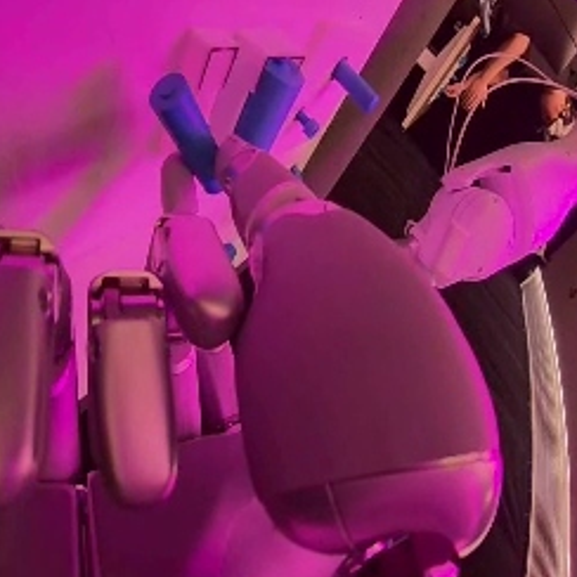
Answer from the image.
- please estimate depth for the spot at pixel (36, 34)
In inches, please.
- roughly 2.2 inches
- Estimate how far from the lens the spot at pixel (519, 405) is. In inches, please.
- roughly 71.6 inches
- Work out how far the spot at pixel (519, 405) is from the spot at pixel (471, 206). In inches, please.
- roughly 84.3 inches
- Estimate the distance between the camera and the spot at pixel (353, 3). In inches, please.
- roughly 7.6 inches
- How far apart, point to point, are the spot at pixel (353, 3) and the spot at pixel (36, 34) in inches?
- roughly 8.3 inches
- Please tell me the depth of the spot at pixel (249, 43) as seen from the camera. In inches, please.
- roughly 4.9 inches
